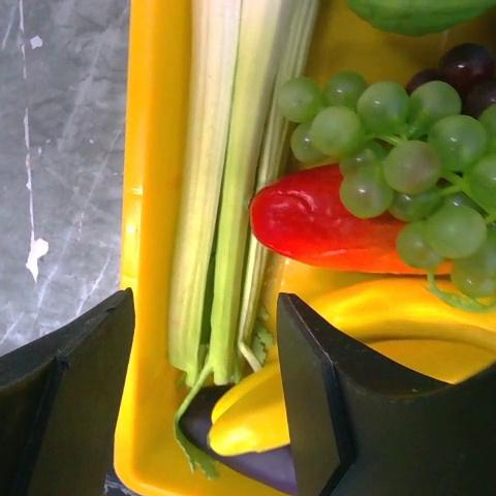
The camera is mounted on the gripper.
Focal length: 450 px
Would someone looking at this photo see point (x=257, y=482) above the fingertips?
no
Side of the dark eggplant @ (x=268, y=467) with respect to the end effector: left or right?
right
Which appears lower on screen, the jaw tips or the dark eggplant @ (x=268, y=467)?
the dark eggplant @ (x=268, y=467)
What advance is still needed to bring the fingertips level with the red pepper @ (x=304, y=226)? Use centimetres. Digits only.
4.6
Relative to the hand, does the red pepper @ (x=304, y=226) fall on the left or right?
right
